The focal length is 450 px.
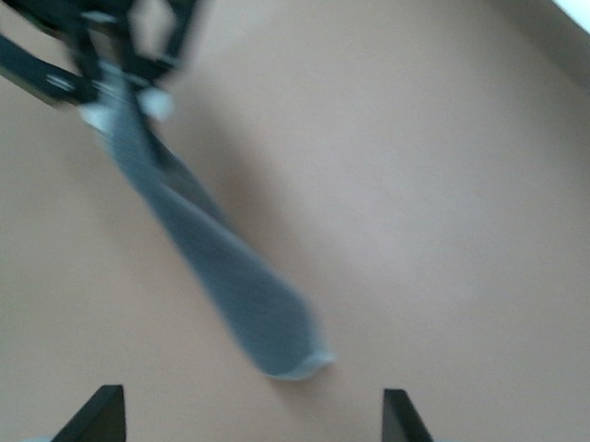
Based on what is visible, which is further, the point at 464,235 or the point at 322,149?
the point at 322,149

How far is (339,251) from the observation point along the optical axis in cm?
54.2

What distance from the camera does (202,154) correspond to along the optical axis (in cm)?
60.1

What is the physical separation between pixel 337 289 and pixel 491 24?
383 millimetres

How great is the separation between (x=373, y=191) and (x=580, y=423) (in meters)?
0.333

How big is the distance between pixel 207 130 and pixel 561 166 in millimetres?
439

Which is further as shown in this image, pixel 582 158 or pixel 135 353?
pixel 135 353

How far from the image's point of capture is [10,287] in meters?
0.615

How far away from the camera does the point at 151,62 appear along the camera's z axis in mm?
268

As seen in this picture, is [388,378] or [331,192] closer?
[388,378]

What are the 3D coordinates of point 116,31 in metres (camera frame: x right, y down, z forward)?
(-0.101, -0.107, 0.253)

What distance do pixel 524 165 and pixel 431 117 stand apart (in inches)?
4.79

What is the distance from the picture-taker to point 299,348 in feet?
1.693

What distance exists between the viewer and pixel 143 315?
57.0 centimetres

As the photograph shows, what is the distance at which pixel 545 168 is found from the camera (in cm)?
51.9

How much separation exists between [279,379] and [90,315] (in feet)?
0.881

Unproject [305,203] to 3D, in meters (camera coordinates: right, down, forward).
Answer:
(0.013, -0.022, 0.562)

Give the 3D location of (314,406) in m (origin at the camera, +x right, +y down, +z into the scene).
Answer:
(0.022, 0.217, 0.512)

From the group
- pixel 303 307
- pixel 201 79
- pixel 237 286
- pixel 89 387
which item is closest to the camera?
pixel 237 286

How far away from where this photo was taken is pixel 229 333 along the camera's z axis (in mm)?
545

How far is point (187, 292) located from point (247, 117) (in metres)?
0.244

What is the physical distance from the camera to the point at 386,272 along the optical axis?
1.731ft

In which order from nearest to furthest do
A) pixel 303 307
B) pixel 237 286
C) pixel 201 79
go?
pixel 237 286 → pixel 303 307 → pixel 201 79
